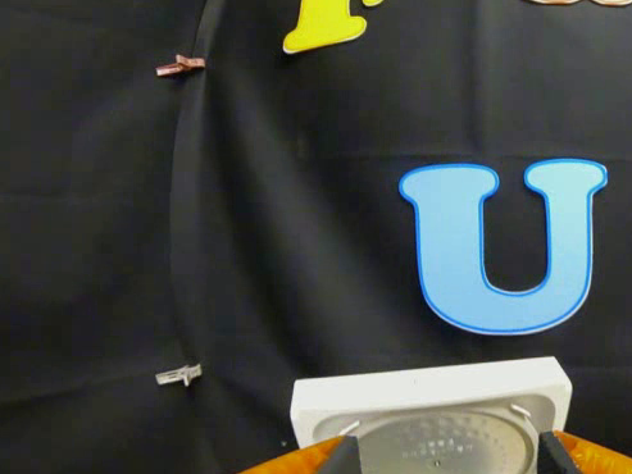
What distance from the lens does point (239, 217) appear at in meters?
0.810

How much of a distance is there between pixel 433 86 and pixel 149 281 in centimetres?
67.6

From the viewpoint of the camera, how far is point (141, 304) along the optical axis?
77.0 centimetres

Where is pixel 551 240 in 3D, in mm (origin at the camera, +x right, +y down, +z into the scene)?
(348, 4, 536)

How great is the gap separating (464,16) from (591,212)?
452mm

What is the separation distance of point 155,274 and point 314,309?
0.346 meters

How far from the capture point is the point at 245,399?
2.655ft

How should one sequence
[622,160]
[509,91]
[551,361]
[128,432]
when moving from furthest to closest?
[128,432], [509,91], [622,160], [551,361]

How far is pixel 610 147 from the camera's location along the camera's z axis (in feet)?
1.588

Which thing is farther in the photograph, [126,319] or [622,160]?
[126,319]

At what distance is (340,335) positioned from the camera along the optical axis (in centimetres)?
70.2

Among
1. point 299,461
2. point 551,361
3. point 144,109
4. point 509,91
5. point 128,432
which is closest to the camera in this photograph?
point 299,461

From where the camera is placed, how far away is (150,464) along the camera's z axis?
2.267ft

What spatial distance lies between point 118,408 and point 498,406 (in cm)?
71.8

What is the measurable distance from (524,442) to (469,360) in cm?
30.9

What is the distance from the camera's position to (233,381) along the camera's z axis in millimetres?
814

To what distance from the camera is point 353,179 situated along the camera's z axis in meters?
0.705

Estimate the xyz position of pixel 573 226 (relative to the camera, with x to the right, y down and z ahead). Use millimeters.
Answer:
(378, -22, 520)

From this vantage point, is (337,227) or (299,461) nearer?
(299,461)

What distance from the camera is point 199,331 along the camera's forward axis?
829 mm

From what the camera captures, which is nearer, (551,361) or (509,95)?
(551,361)

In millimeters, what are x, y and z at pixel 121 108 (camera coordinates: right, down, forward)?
(-425, -291, 743)

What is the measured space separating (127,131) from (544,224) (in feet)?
2.638
